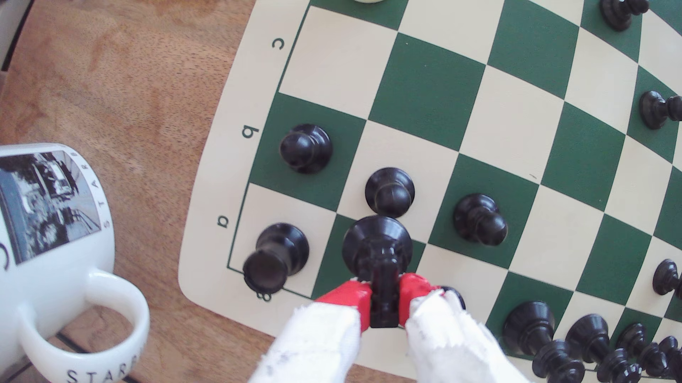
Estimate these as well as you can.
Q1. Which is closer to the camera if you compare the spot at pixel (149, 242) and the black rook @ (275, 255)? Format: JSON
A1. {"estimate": "black rook @ (275, 255)"}

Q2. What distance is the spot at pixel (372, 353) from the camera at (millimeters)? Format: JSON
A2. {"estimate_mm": 174}

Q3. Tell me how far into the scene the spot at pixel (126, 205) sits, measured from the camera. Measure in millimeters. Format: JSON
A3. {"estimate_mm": 170}

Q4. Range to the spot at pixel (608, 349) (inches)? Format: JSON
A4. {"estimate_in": 5.9}

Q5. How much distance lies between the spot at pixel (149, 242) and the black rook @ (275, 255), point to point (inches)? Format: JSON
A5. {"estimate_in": 2.9}

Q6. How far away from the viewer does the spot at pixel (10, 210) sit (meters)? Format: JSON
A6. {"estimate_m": 0.098}

